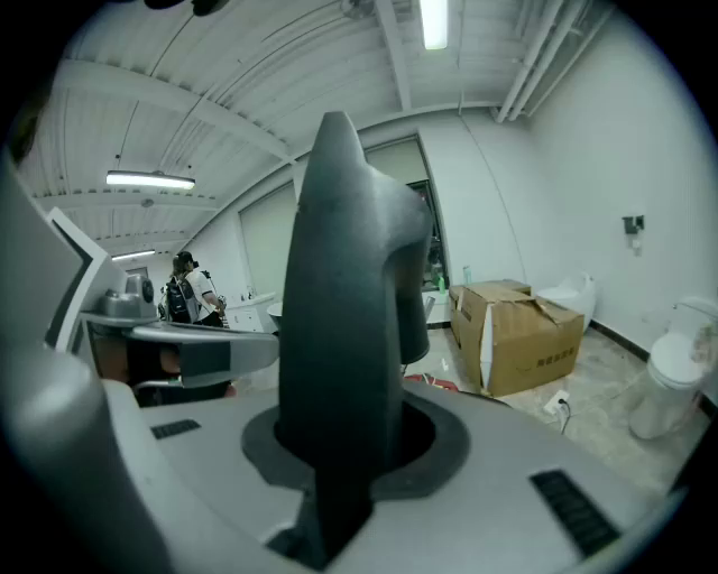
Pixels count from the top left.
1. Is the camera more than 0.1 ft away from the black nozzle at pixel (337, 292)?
yep
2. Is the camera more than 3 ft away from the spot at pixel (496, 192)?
yep
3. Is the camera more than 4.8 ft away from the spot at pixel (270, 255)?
yep
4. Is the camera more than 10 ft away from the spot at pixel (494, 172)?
nope
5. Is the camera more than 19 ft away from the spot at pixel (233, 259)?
nope
